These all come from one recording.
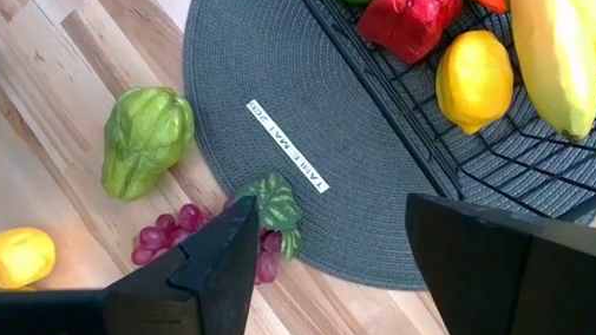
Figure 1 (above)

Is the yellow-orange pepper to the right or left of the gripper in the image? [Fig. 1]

left

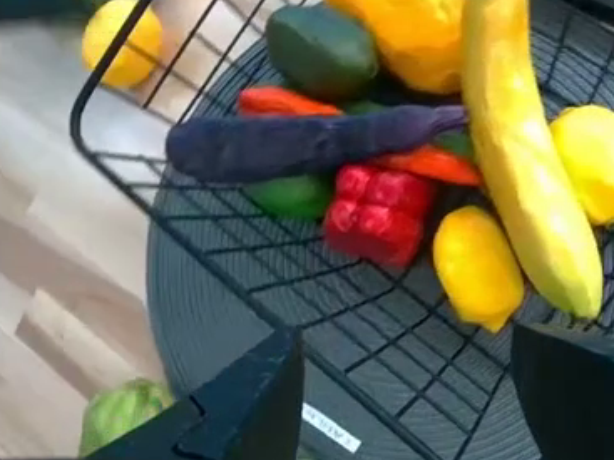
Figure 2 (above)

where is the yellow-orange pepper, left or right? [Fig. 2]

right

